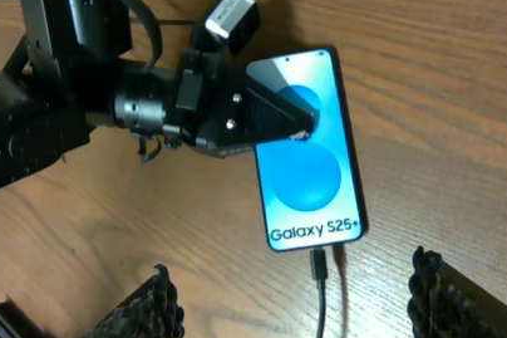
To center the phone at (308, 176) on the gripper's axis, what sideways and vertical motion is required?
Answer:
right by 2.0 centimeters / down by 8.4 centimeters
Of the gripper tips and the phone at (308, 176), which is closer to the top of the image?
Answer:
the phone at (308, 176)
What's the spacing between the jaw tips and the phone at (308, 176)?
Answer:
~23.5 centimeters
